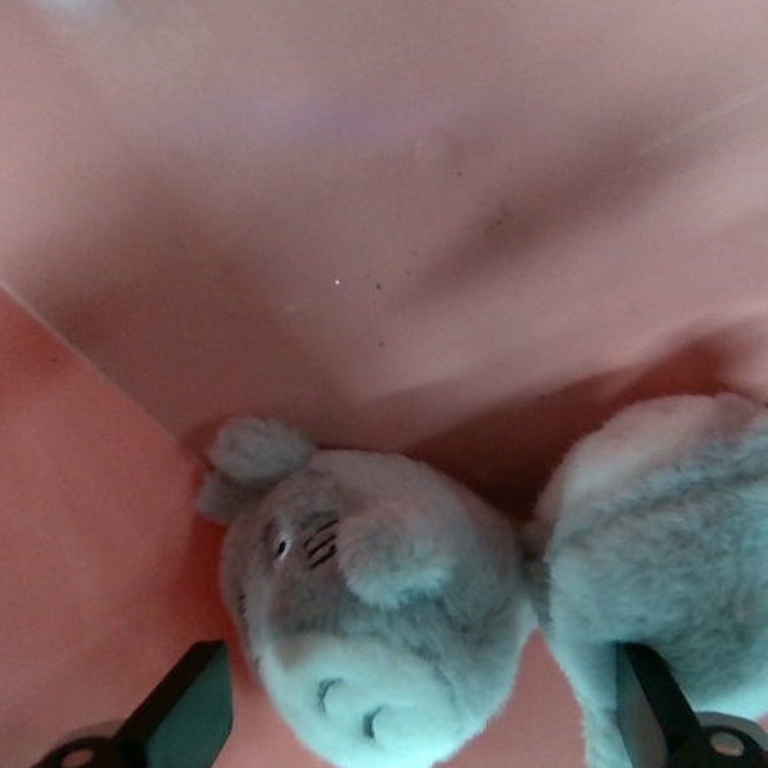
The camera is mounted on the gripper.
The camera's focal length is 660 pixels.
Q1. Give your best guess for how wide the grey plush toy at pixel (380, 601) is. Use mm.
A1. 80 mm wide.

Q2. Give the depth of the grey plush toy at pixel (380, 601) relative to the camera. Use mm.
A2. I'd say 141 mm.

